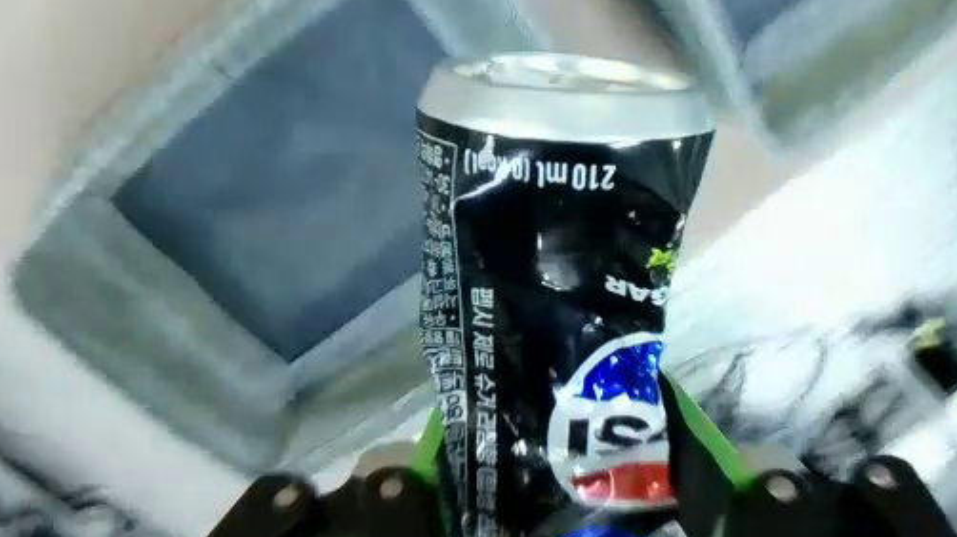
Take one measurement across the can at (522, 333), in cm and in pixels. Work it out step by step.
Real size: about 4.2 cm
Edges: (420, 323), (663, 348)
Apparent size = sqrt((663 - 420)^2 + (348 - 323)^2) = 244 px
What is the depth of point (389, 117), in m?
0.369
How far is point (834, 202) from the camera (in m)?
0.679
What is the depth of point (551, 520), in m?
0.117
